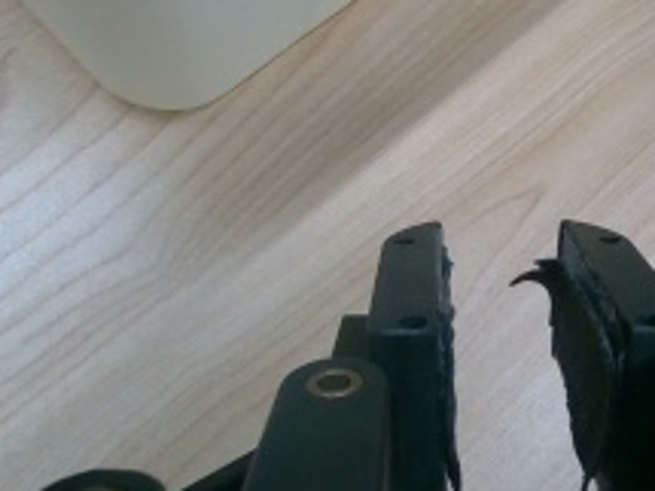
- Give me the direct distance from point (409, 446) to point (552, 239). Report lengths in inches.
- 5.6 inches
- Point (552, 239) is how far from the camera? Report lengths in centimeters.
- 20.7 centimeters
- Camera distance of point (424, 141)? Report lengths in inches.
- 8.4 inches
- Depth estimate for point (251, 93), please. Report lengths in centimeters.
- 21.4 centimeters
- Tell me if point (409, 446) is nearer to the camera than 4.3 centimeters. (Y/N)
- N
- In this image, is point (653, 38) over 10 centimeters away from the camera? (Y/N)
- Y
